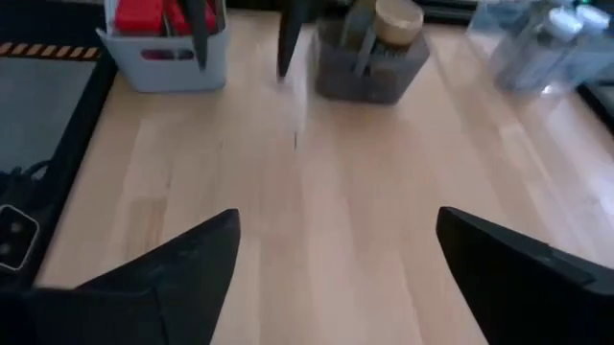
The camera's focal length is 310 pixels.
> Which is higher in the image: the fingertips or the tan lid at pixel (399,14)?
The tan lid at pixel (399,14)
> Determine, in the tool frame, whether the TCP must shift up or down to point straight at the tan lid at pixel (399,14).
Up
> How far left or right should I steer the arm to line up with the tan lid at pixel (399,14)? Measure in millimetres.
Right 97 millimetres
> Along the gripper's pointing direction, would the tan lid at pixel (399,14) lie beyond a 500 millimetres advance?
Nope
